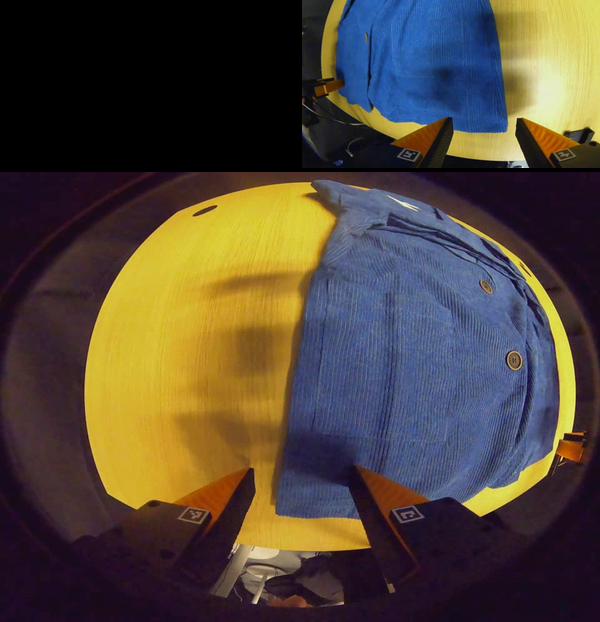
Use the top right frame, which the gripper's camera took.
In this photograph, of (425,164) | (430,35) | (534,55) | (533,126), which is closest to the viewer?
(425,164)

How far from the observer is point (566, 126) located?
0.13 m

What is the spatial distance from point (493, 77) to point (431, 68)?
8.4 centimetres

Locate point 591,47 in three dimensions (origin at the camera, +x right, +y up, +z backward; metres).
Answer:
(0.178, 0.047, -0.097)

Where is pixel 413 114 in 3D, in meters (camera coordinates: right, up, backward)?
(-0.064, -0.058, -0.216)

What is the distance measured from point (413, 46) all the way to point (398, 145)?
0.491 ft

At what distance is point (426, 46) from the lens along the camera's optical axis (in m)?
0.18

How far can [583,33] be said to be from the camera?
98mm

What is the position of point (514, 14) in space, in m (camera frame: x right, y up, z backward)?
(0.075, 0.096, -0.131)

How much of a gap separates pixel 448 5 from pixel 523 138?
0.658 ft

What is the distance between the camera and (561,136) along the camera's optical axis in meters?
0.08

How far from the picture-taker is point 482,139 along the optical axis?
0.19 meters

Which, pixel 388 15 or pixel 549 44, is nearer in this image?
pixel 549 44

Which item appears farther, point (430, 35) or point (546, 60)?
point (430, 35)

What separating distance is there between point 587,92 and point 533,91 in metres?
0.08

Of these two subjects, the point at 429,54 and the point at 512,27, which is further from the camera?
the point at 429,54

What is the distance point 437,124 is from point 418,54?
0.11 metres

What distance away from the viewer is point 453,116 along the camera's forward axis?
7.25 inches

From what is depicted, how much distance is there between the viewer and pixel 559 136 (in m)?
0.08

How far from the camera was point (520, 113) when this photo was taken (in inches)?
6.11

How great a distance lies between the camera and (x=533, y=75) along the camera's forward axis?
0.14 m

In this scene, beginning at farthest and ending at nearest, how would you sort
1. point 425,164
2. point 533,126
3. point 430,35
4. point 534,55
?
point 430,35 > point 534,55 > point 533,126 > point 425,164

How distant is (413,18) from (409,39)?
1.43 inches
